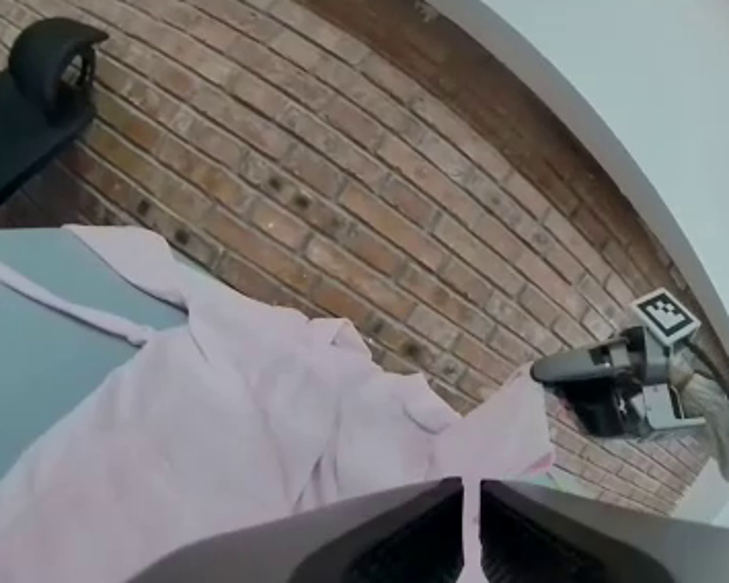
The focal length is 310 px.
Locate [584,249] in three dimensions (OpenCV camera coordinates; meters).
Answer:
(0.503, -0.116, 0.605)

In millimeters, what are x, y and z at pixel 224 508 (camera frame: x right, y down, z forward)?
(-105, 141, 187)

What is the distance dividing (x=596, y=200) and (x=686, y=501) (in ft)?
4.888

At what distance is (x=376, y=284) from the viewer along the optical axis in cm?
62.0

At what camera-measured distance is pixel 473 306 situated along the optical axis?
0.625 m

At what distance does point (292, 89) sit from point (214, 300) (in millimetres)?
414

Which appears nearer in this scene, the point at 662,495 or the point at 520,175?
the point at 520,175

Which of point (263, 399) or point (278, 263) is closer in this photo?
point (263, 399)

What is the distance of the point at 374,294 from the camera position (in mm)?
623

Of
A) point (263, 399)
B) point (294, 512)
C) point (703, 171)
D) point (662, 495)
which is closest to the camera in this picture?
point (294, 512)

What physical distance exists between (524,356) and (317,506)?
58.1 centimetres

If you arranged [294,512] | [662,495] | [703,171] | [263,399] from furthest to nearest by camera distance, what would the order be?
[662,495], [703,171], [263,399], [294,512]

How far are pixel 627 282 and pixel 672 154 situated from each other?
0.342m

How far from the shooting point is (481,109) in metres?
0.575

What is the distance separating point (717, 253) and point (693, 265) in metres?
0.081

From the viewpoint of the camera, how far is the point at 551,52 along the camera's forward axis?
1.391ft

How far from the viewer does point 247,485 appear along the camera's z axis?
21.3cm

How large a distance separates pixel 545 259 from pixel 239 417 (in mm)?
642

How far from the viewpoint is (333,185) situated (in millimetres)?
600

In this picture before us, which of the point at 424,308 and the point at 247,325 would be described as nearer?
the point at 247,325

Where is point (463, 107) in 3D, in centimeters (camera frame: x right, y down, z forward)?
(17.8, -38.3, 57.6)

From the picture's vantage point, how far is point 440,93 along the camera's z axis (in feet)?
1.880

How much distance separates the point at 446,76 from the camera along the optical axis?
567 mm
